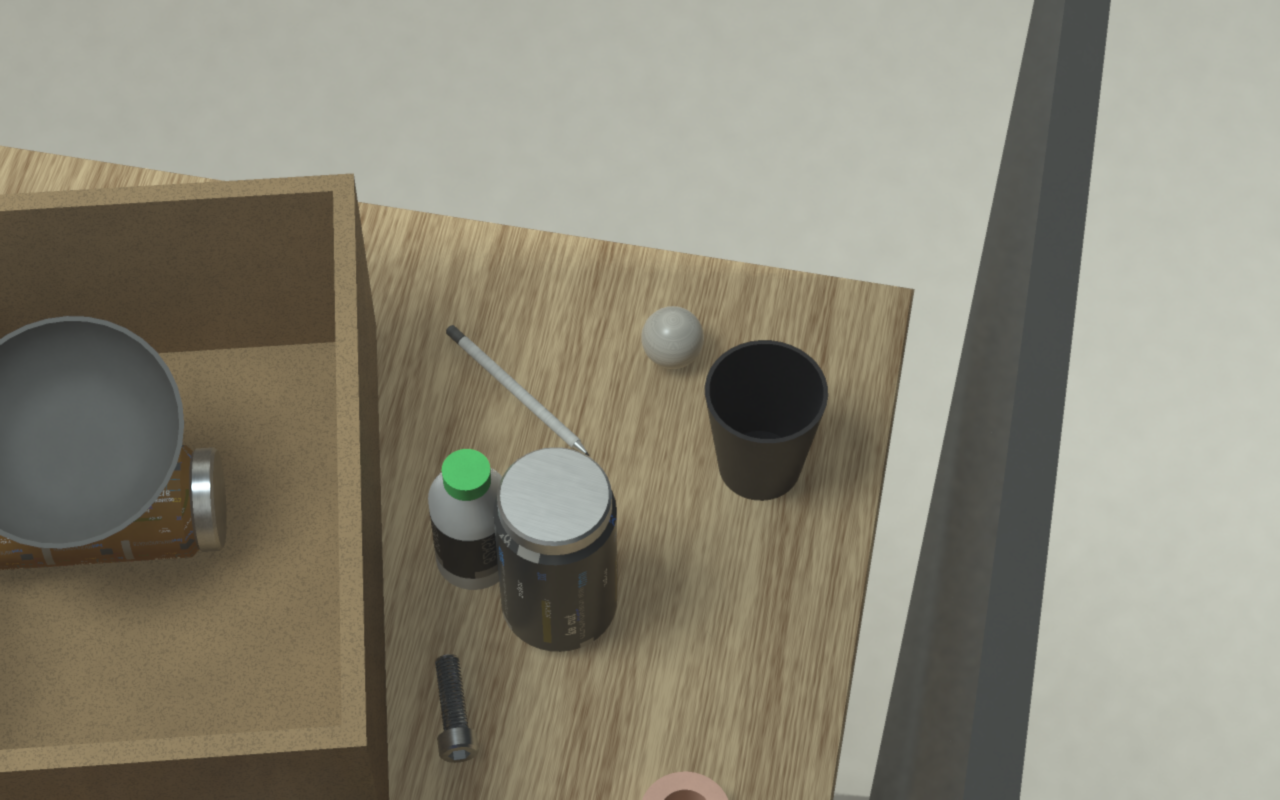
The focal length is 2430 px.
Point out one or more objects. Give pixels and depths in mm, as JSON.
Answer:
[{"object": "jar", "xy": [556, 549], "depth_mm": 1444}, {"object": "bowl", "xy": [82, 430], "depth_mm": 1537}]

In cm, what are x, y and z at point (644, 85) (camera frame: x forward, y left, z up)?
(295.7, -0.5, 38.2)

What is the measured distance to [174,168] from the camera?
2.88m

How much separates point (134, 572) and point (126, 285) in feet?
0.62

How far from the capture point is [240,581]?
157.8 centimetres

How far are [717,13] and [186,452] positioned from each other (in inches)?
63.03

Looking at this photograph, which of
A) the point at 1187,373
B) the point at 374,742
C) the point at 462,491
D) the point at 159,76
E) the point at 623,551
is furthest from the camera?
the point at 159,76

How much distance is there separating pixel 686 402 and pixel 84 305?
0.41m

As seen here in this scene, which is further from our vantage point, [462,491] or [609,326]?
[609,326]

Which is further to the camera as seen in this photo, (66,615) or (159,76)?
(159,76)

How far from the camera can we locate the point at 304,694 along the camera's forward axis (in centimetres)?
153.3

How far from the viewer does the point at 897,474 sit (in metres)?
2.66

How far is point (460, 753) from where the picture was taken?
1508 mm

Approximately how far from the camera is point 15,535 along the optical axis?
4.865 feet

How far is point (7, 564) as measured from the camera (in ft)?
5.07

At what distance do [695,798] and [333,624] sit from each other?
261 mm

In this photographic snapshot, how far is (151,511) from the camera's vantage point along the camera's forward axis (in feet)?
5.02

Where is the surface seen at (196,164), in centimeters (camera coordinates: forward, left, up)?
(288.6, 52.6, 27.9)
